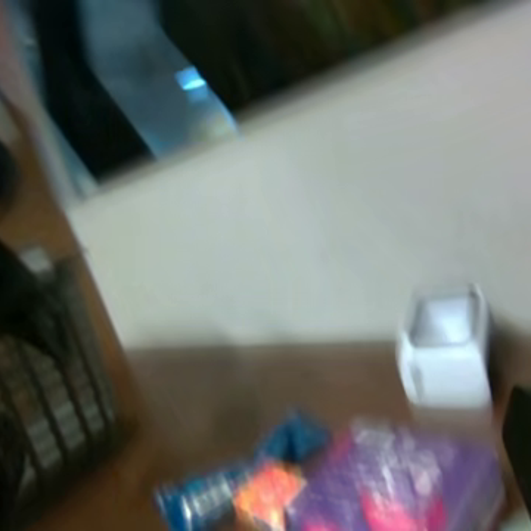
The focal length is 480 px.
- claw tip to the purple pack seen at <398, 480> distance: 11.5 in
